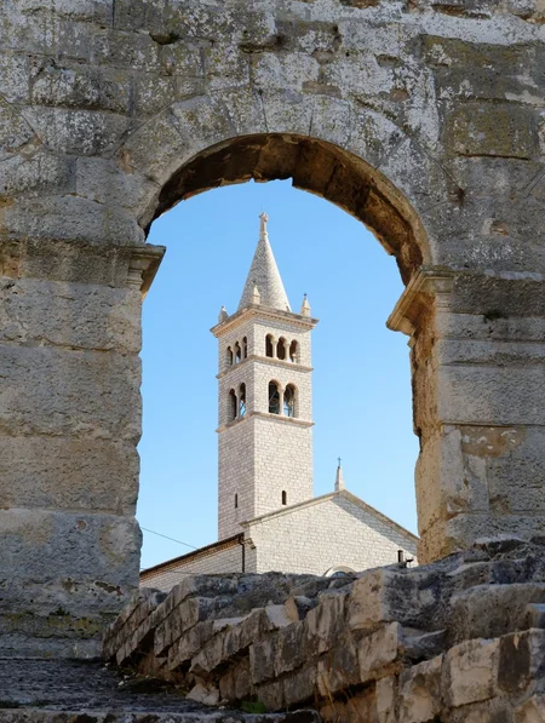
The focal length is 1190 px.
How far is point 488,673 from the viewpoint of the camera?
9.67 feet

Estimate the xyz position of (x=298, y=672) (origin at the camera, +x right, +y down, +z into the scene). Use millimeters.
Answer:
(85, 1011, 3878)

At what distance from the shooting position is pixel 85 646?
625 cm

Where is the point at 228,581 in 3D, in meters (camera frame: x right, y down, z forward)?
(-0.18, 0.92, 4.98)

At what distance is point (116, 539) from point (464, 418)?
218 cm

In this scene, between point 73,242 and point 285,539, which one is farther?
point 285,539

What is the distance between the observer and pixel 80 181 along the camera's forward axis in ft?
23.8

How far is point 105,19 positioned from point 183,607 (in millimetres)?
4329

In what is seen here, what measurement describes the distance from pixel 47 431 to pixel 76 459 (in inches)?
9.0

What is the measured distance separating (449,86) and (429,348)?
1.78 m

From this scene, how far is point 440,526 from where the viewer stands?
7.07 m

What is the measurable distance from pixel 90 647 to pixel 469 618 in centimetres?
348

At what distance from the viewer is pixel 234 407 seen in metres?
68.9

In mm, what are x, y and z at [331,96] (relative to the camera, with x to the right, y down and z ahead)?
(381, -1720, 7743)

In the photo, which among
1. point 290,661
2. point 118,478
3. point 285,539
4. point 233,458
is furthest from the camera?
point 233,458

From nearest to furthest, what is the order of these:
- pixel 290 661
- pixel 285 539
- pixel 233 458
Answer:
1. pixel 290 661
2. pixel 285 539
3. pixel 233 458

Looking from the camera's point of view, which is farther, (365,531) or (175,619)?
(365,531)

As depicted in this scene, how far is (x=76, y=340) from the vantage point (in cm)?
693

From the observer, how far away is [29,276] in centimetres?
701

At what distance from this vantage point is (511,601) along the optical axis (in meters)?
3.10

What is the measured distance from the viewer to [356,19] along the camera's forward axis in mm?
7962

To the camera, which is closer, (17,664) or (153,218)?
(17,664)

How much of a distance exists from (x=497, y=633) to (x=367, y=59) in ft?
18.0
